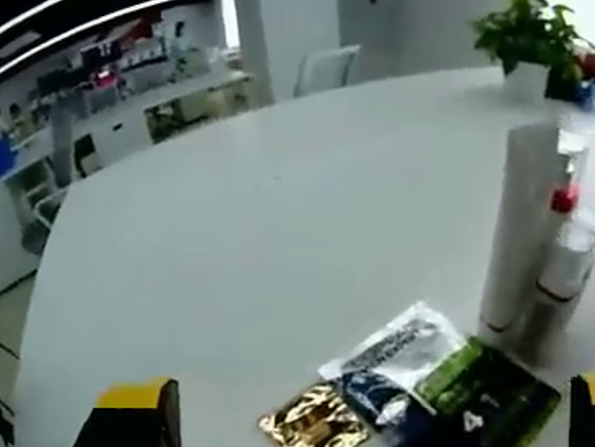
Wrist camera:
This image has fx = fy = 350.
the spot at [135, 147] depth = 2096 mm.
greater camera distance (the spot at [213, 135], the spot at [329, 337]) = The spot at [213, 135].
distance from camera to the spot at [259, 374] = 274 mm.
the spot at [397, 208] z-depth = 446 mm.
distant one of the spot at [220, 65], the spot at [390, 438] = The spot at [220, 65].
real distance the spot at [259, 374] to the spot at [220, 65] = 4793 mm.
